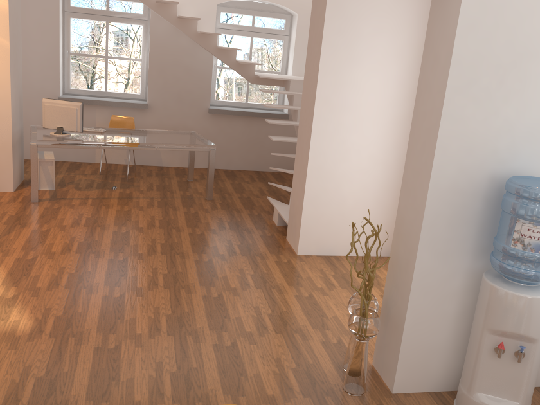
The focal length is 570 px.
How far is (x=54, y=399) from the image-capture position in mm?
3277

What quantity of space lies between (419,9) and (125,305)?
12.6ft

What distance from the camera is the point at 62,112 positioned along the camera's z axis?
278 inches

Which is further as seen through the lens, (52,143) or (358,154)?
(52,143)

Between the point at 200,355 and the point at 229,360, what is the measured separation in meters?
0.20

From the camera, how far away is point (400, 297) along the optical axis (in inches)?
141

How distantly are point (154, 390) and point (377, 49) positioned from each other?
12.3 feet

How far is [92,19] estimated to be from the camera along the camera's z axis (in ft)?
29.1

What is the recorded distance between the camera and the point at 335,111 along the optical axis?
18.4ft

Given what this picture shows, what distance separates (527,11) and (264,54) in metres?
8.52

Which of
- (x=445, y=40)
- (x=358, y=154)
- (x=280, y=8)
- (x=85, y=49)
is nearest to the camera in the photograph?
(x=445, y=40)

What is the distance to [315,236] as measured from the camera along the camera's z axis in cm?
593

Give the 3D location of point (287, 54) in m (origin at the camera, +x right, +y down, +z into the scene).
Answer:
(0.29, -2.49, 9.63)

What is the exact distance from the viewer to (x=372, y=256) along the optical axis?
6136 mm

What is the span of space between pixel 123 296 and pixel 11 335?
37.3 inches

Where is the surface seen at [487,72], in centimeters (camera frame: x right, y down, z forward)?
(121, -72, 316)

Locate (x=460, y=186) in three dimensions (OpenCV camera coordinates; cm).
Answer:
(112, -10, 333)

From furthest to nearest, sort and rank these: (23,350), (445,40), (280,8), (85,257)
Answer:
1. (280,8)
2. (85,257)
3. (23,350)
4. (445,40)

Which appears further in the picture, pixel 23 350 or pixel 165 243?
pixel 165 243

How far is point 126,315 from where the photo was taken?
4331 mm

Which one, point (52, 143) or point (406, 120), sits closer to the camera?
point (406, 120)

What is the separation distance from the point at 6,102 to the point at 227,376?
4869 mm

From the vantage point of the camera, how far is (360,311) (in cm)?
347
